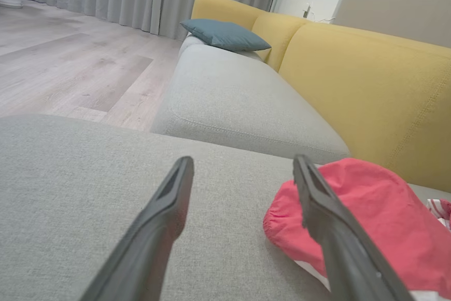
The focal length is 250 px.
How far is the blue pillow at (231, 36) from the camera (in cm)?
176.1
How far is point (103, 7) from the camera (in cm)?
319.1
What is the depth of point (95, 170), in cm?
30.1
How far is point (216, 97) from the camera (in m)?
0.703
